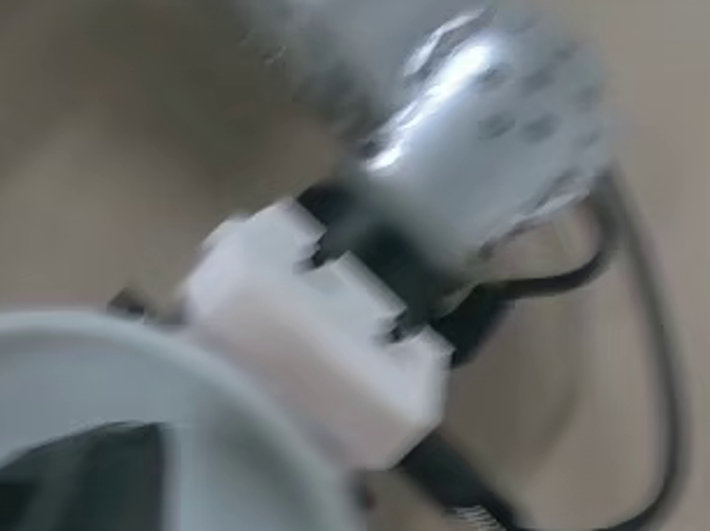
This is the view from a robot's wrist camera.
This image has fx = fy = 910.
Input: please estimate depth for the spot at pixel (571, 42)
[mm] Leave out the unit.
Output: 209
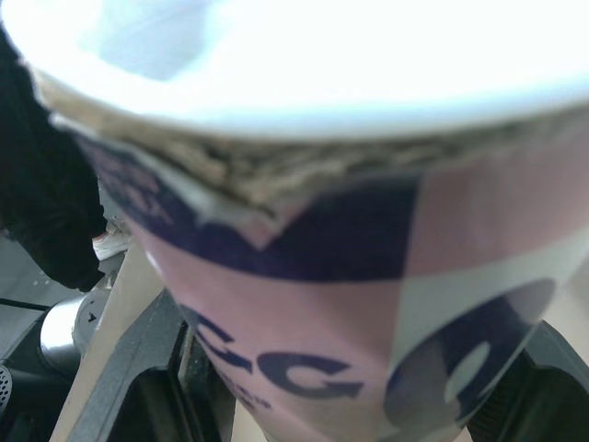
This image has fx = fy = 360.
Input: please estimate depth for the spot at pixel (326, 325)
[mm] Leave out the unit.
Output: 43
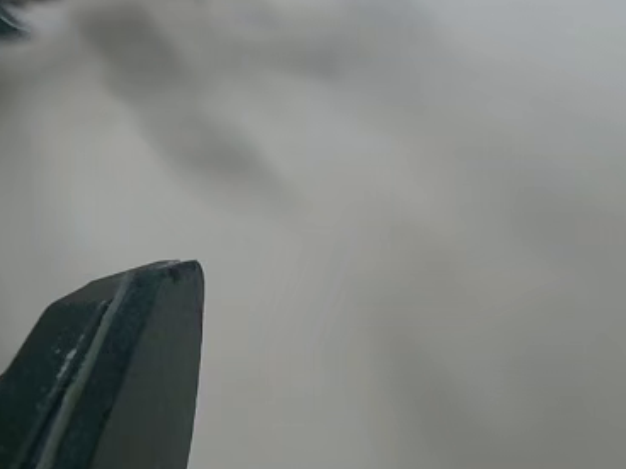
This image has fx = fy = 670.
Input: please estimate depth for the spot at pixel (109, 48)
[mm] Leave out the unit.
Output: 366
